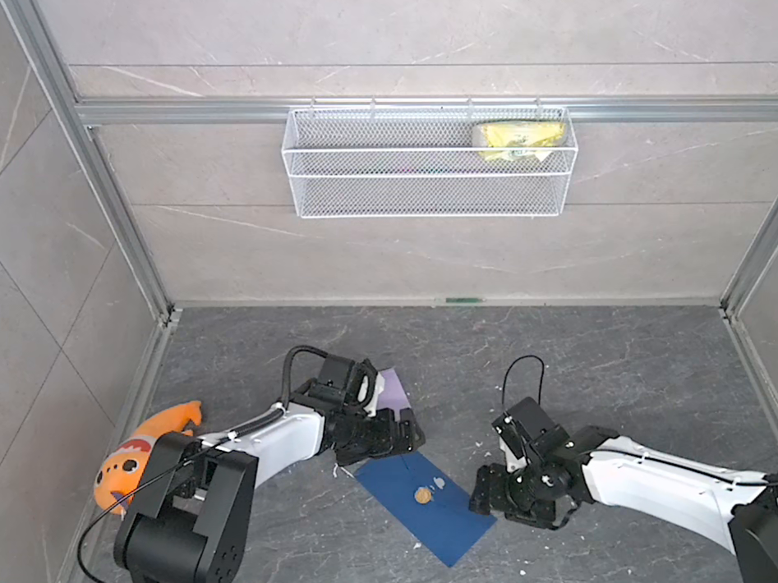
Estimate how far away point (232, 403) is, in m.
1.08
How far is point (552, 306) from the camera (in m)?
1.25
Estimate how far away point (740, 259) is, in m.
1.19
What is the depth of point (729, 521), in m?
0.48
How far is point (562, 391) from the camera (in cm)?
109.6
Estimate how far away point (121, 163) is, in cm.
102.4
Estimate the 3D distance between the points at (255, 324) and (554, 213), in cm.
62.0
